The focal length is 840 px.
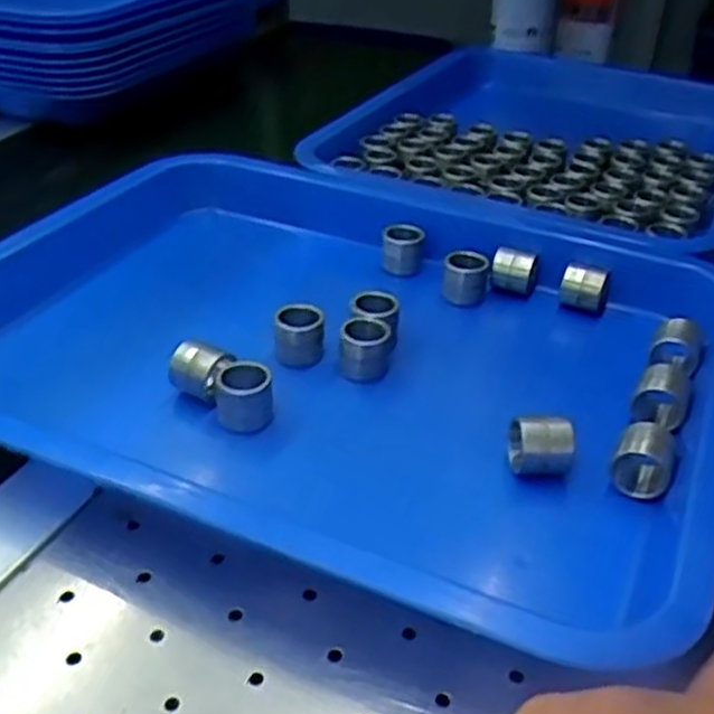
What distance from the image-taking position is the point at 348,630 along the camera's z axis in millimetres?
300

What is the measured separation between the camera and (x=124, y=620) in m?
0.298

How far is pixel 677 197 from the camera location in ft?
1.882

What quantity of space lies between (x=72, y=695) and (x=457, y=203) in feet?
1.196

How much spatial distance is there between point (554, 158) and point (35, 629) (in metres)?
0.483

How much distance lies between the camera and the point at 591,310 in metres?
0.481

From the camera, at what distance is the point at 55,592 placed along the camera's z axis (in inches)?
12.16

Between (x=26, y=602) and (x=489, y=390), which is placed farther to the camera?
(x=489, y=390)

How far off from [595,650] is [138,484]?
0.550 ft

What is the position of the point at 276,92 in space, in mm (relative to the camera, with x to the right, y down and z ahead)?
(-97, -321, 1021)

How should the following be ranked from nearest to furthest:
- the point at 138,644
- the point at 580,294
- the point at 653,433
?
the point at 138,644 → the point at 653,433 → the point at 580,294

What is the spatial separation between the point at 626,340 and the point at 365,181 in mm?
197

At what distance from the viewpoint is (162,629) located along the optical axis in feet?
0.973

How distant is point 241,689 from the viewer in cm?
27.9

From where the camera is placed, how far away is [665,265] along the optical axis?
482mm

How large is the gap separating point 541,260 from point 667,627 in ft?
0.889

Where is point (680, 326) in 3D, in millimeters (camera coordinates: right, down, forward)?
(167, -16, 430)

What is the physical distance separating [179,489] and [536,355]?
0.240 metres

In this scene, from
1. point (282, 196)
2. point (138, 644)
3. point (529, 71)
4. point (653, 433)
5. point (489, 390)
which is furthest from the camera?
point (529, 71)

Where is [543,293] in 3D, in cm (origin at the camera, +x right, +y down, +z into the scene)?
(11.0, -3.7, 49.4)

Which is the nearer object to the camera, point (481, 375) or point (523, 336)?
point (481, 375)

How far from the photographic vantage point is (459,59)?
820 mm

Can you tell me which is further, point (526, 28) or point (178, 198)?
point (526, 28)
